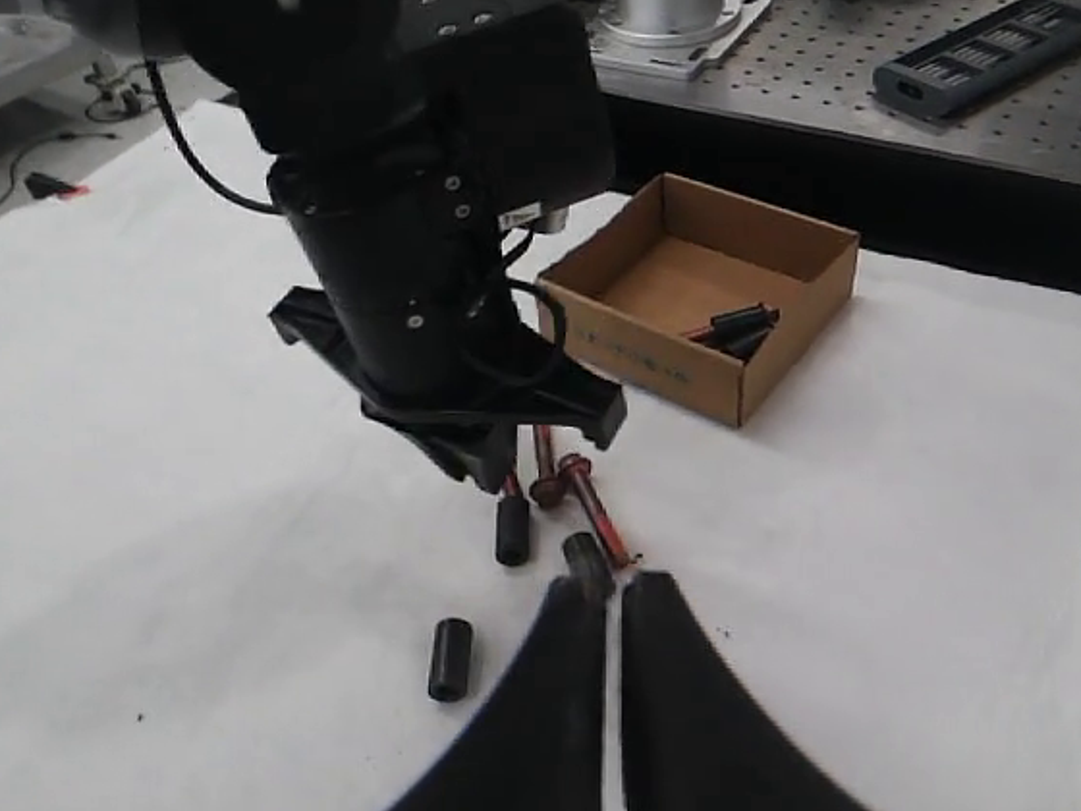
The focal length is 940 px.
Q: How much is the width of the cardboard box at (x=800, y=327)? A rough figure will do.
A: Roughly 16 cm.
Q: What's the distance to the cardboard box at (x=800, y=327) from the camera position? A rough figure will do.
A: I'd estimate 56 cm.
